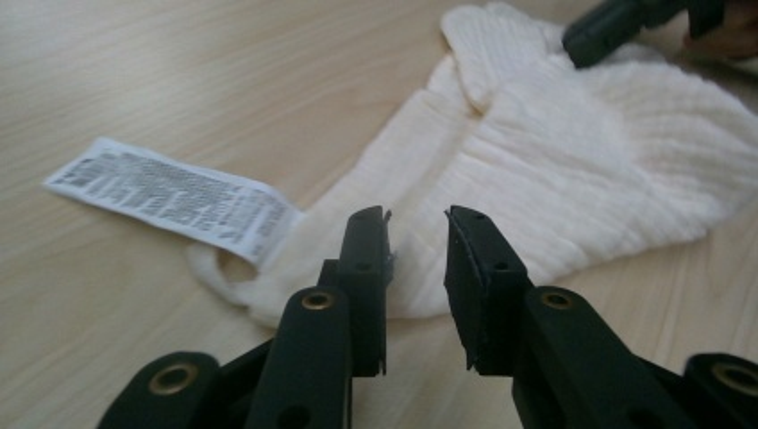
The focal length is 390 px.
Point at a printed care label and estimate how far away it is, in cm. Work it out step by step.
Location: (213, 206)
Edge pixels: (78, 158), (285, 233)
Apparent size = sqrt((285 - 78)^2 + (233 - 158)^2) = 220 px
True size: about 8.7 cm
Distance from the camera = focal length * true size / apparent size = 390 * 8.7 / 220 = 15.4 cm
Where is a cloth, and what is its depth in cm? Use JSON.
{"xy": [601, 156], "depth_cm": 17.8}
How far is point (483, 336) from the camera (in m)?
0.08
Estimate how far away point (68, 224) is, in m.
0.14
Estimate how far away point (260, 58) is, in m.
0.20
